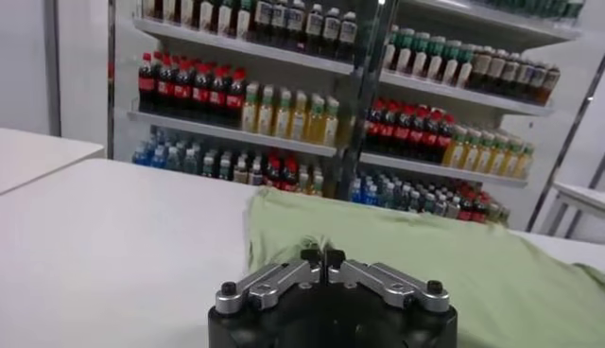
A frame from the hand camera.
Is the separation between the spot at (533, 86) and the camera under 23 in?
no
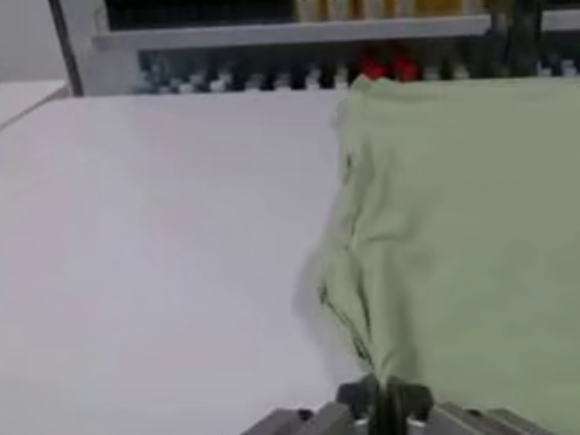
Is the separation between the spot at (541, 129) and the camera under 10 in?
no
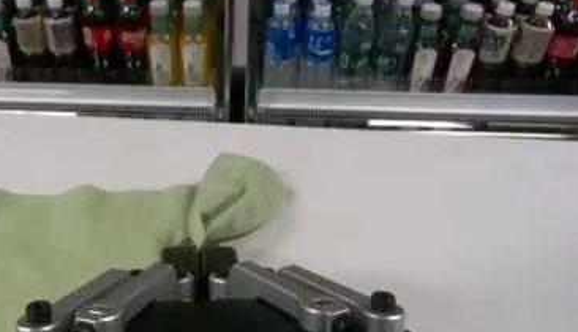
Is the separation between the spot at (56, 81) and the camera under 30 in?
no
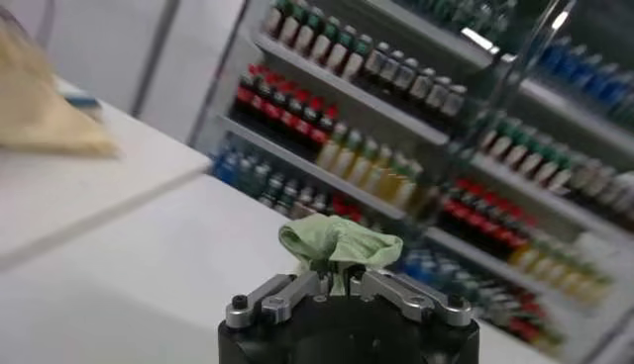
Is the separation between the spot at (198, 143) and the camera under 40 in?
no
